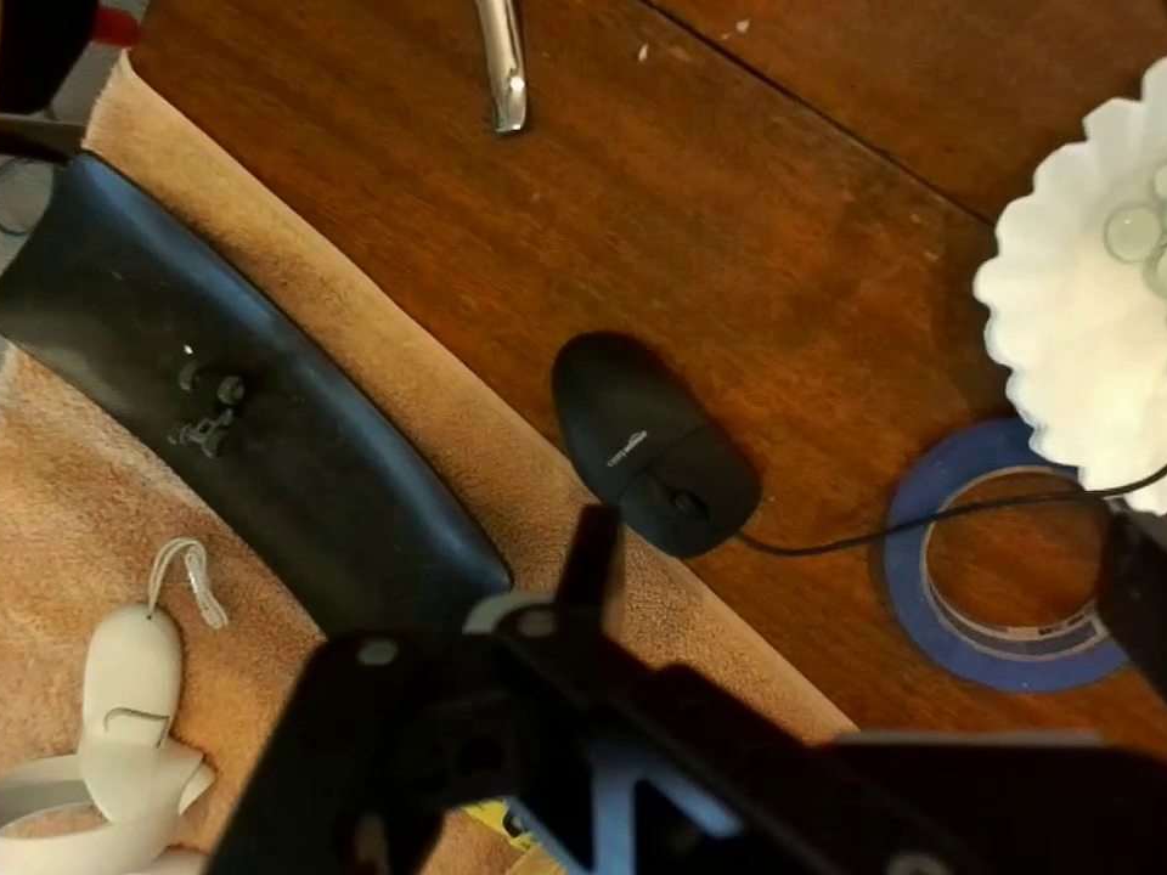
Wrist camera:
When the blue tape roll at (1055, 658) is dragged toward the photo's centre, which side of it trails, right or left? right
Which is nearer to bumping into the top border of the picture: the black mouse at (661, 463) or the blue tape roll at (1055, 658)? the black mouse
With the origin at the black mouse at (661, 463) and x increasing to the right in the image, is the blue tape roll at (1055, 658)'s x coordinate negative or positive? positive
